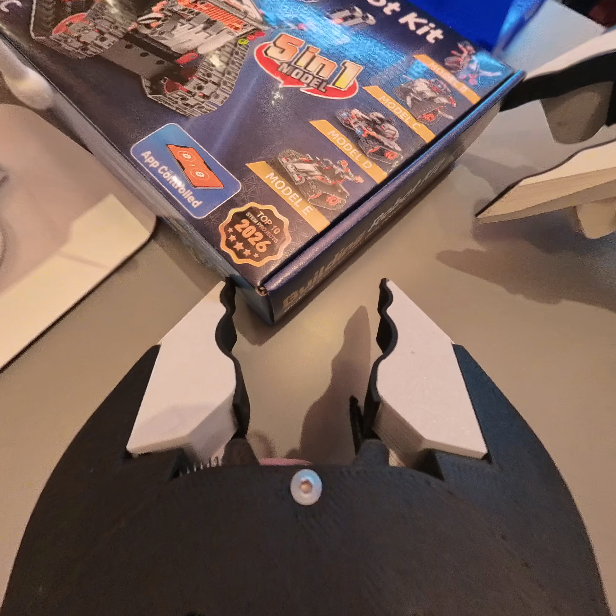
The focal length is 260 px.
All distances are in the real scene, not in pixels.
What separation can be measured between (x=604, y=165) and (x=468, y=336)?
0.107m

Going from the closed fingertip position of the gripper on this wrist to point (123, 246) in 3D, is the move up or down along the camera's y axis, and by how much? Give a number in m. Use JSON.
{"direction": "up", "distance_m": 0.025}

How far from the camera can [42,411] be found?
0.460ft

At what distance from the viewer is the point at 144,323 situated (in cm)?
15.9

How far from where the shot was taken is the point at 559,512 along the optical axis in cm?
4.9

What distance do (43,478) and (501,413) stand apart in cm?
20.4

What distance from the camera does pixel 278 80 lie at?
0.468ft

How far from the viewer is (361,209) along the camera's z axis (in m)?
0.125

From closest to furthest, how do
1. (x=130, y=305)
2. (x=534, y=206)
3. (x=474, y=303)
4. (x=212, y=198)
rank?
1. (x=212, y=198)
2. (x=534, y=206)
3. (x=130, y=305)
4. (x=474, y=303)

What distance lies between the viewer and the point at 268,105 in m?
0.137

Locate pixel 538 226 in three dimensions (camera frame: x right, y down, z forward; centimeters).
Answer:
(18.9, -6.6, 21.1)

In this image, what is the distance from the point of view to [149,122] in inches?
4.93

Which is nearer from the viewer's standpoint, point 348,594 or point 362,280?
point 348,594

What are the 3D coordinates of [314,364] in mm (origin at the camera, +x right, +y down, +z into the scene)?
(4, 36, 162)

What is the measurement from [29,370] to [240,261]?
144mm

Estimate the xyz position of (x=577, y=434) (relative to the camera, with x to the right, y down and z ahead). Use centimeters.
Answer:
(17.1, 8.0, 16.4)

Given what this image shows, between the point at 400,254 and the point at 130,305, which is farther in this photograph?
the point at 400,254

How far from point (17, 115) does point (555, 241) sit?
0.422 m

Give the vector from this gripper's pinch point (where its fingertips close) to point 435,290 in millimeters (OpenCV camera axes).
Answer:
(91, 3, 33)

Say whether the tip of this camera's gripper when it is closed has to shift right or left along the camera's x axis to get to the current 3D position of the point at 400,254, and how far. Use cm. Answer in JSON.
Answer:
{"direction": "right", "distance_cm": 6.9}

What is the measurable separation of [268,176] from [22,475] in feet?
0.636

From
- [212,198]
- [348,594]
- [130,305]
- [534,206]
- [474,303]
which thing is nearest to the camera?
[348,594]

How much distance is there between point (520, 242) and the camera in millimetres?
205

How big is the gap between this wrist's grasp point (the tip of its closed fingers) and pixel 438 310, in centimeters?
9.7

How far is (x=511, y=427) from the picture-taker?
0.063 metres

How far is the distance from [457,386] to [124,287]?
0.612ft
